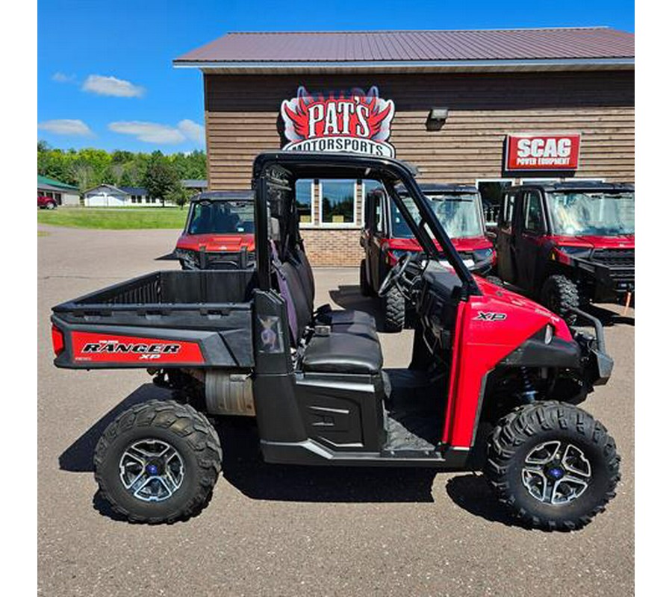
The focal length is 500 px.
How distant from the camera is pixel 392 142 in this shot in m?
12.9

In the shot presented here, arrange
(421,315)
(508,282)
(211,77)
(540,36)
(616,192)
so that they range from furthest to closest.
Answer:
(540,36) → (211,77) → (508,282) → (616,192) → (421,315)

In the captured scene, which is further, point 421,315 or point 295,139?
point 295,139

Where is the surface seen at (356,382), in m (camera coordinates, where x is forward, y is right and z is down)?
(2.74, 0.11, 0.46)

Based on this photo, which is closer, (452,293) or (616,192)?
(452,293)

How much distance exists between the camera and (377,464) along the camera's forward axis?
109 inches

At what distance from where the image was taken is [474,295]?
268 cm

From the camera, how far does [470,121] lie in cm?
1276

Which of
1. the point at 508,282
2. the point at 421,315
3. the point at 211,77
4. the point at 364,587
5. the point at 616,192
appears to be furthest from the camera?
the point at 211,77

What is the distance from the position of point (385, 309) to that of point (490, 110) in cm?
833

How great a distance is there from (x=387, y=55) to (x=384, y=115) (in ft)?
4.97

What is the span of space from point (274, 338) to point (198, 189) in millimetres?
67178

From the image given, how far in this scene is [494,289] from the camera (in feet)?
9.98

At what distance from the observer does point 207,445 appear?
2.79 metres

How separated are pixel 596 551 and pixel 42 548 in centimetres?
290

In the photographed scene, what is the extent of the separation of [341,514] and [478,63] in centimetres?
1194

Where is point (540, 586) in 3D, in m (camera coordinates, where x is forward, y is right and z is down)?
(2.38, 0.97, 1.37)

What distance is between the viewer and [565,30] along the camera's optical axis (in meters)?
16.8

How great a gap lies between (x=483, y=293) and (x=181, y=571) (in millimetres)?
2113

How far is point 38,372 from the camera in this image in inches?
211

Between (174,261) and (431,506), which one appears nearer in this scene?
(431,506)

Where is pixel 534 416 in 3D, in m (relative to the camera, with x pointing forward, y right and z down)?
(2.72, 1.08, 0.65)

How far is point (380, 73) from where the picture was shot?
40.9 feet
